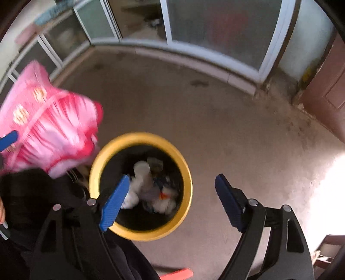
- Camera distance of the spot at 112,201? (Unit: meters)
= 0.082
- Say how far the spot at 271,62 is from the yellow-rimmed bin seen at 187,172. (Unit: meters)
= 0.605
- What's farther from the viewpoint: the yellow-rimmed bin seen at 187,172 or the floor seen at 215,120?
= floor
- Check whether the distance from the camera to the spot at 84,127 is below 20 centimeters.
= No
